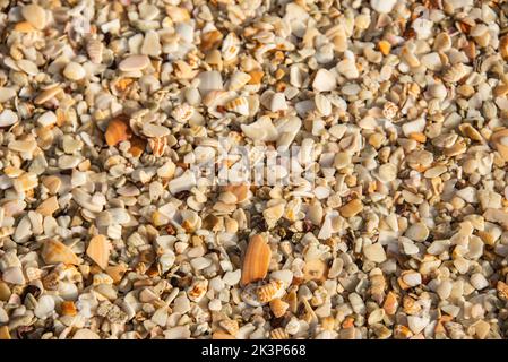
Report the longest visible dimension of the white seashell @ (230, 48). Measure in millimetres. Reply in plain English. The estimated length of the white seashell @ (230, 48) is 12 mm.
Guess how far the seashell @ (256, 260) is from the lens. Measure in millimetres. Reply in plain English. The seashell @ (256, 260) appears at a camera distance of 414 mm.
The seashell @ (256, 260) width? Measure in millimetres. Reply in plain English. The estimated width of the seashell @ (256, 260) is 10 mm.
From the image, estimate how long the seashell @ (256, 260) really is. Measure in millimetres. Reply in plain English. The longest visible dimension of the seashell @ (256, 260) is 18 mm.
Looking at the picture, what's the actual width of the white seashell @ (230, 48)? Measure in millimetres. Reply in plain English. The true width of the white seashell @ (230, 48) is 7 mm.
